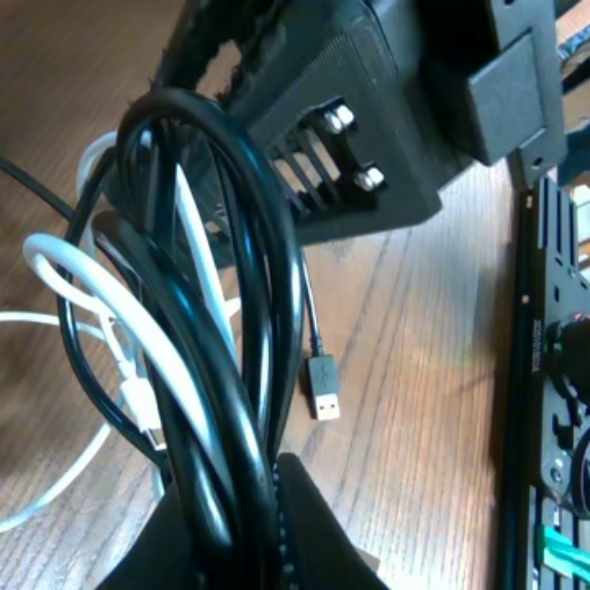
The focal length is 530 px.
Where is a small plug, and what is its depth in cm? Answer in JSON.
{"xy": [323, 377], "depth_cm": 28.6}
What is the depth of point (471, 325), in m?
0.388
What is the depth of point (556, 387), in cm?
36.7
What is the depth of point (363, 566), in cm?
6.0
